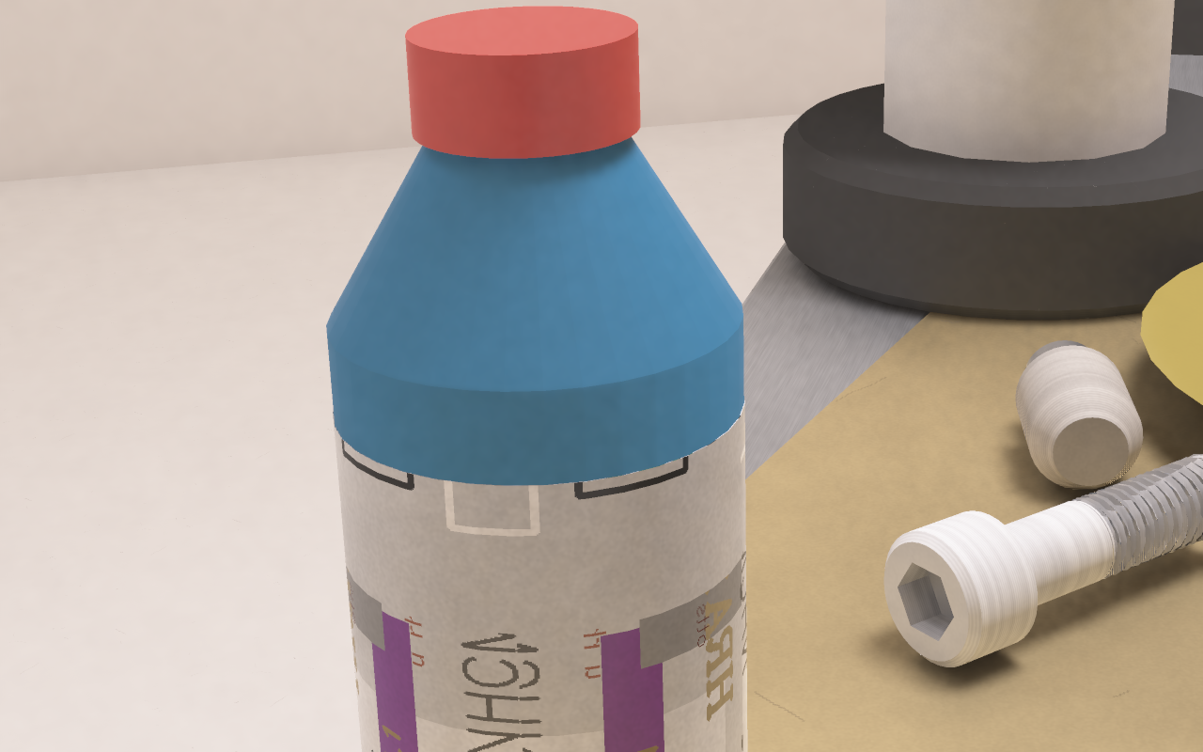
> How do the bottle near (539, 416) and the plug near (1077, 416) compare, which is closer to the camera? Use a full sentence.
Out of the bottle near (539, 416) and the plug near (1077, 416), closest to the camera is the bottle.
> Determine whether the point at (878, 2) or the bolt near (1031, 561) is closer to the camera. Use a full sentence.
In this photo, of the point at (878, 2) and the bolt near (1031, 561), the one closer to the camera is the bolt near (1031, 561).
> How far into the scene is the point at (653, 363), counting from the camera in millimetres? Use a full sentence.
Measured from the camera, the point at (653, 363) is 261 mm away.
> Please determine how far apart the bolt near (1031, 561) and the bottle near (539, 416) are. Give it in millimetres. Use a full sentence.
The direct distance between the bolt near (1031, 561) and the bottle near (539, 416) works out to 141 mm.
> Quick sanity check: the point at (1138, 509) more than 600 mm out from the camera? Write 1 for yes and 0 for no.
0
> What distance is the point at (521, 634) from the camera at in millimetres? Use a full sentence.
Relative to the camera, the point at (521, 634) sits at a depth of 269 mm.
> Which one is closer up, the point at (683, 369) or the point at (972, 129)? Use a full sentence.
Of the point at (683, 369) and the point at (972, 129), the lower depth value goes to the point at (683, 369).
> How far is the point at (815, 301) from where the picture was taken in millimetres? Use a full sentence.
The distance between the camera and the point at (815, 301) comes out to 552 mm.
